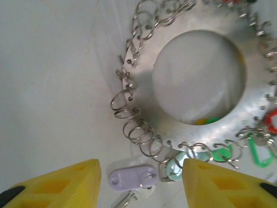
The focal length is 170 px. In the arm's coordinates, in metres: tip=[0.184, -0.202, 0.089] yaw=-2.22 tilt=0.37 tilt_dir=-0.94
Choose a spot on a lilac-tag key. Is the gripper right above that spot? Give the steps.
Lilac-tag key: at (129, 177)
Spot straight below the gripper: (133, 132)
Offset right in the image ≈ -0.005 m
Offset up in the image ≈ -0.045 m
Image right, in the arm's axes = (cos(yaw), sin(yaw)) = (cos(-2.22), sin(-2.22)) = (-0.605, -0.797)
Image up, in the arm's axes = (-sin(yaw), cos(yaw)) = (0.797, -0.605)
Move = offset right × image right + offset up × image up = -0.005 × (-0.605, -0.797) + (-0.045) × (0.797, -0.605) = (-0.033, 0.031) m
New position = tip + move = (0.184, -0.202) + (-0.033, 0.031) = (0.151, -0.171) m
Distance to move = √((-0.033)² + 0.031²) = 0.045 m
Lined up (within 0.02 m)? 0.045 ≥ 0.02, so no
